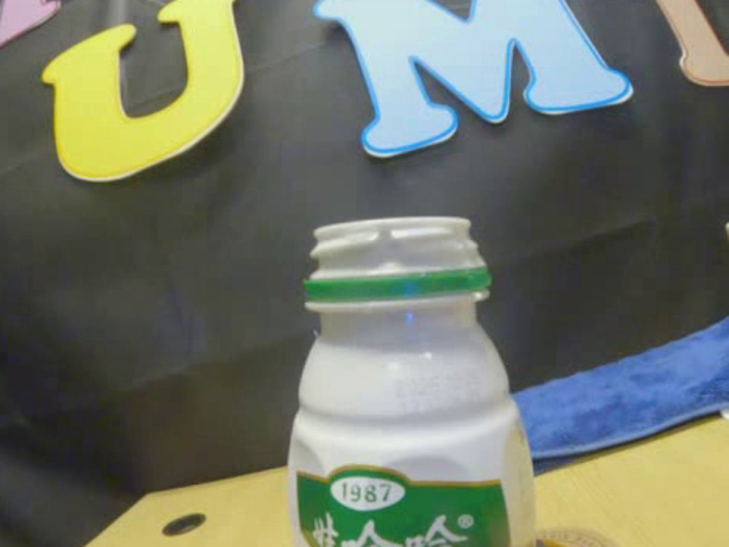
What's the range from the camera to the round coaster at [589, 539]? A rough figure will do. Its depth is about 26 centimeters.
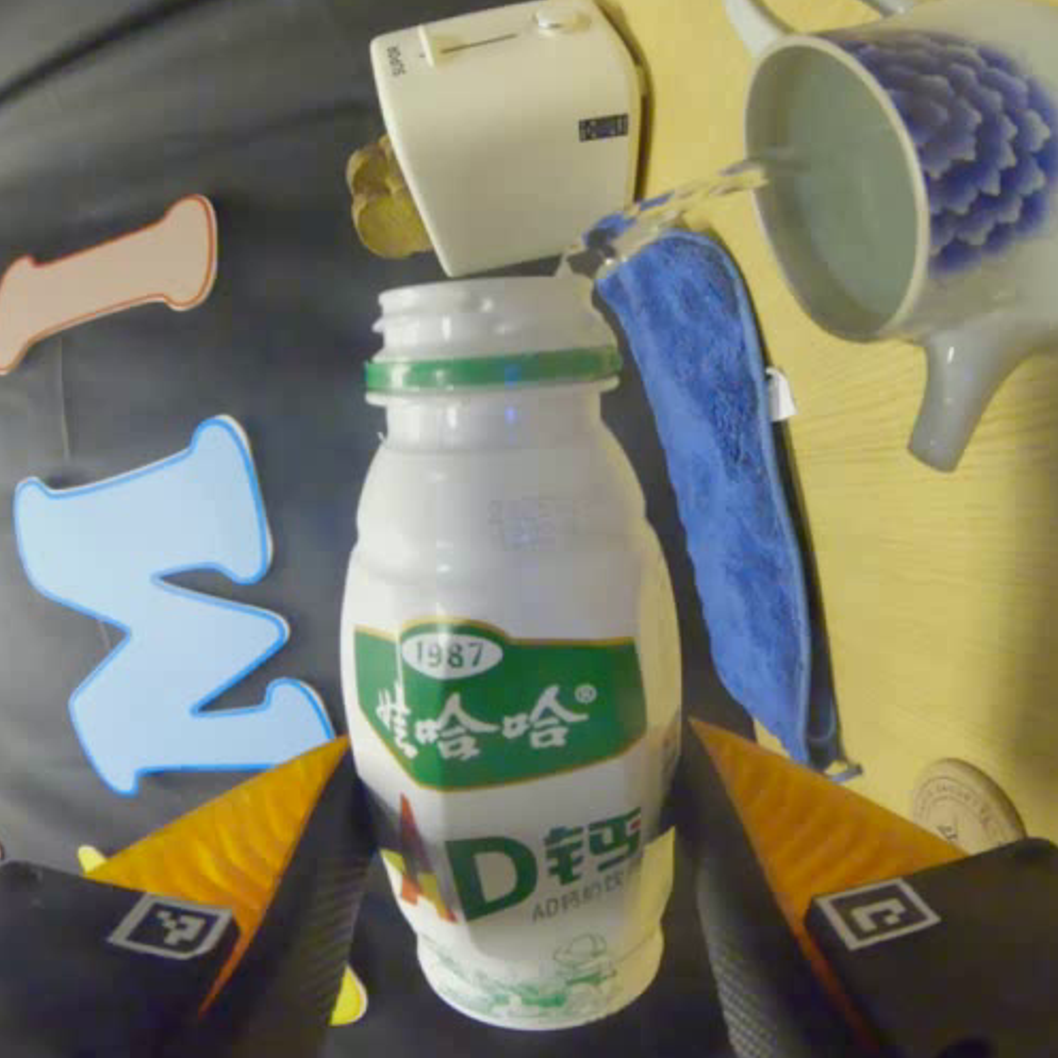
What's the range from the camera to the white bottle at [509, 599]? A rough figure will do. Its depth is about 9 centimeters.
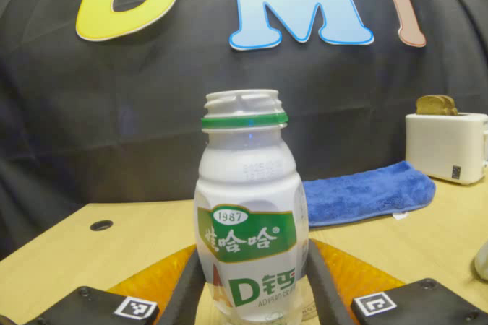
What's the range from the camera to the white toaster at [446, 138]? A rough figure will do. Its depth is about 37 centimeters.
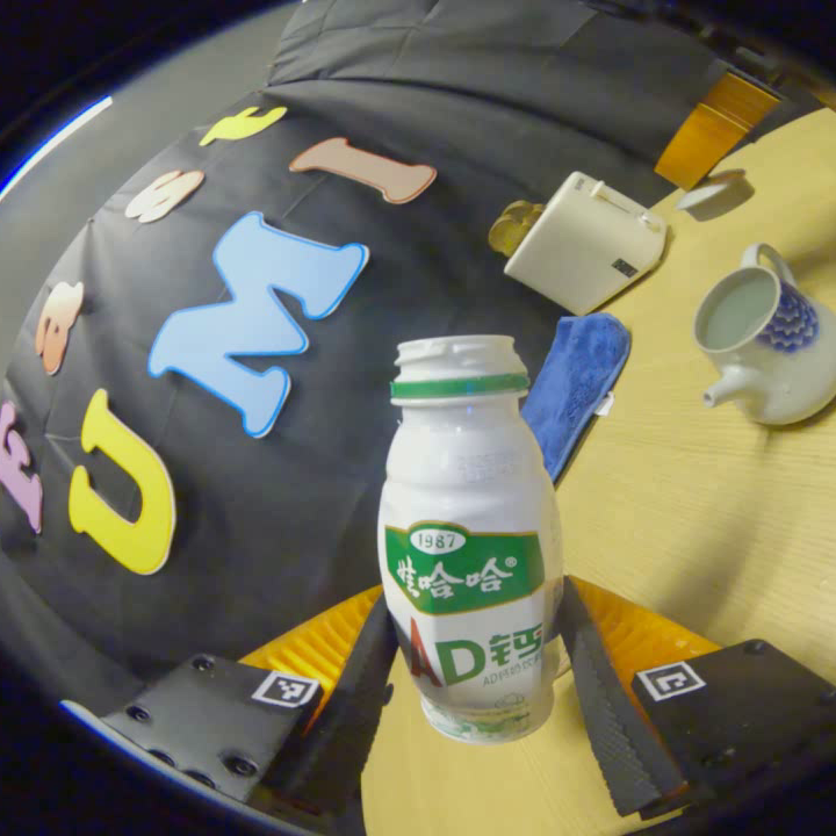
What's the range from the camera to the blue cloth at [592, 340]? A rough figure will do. Its depth is about 43 centimeters.
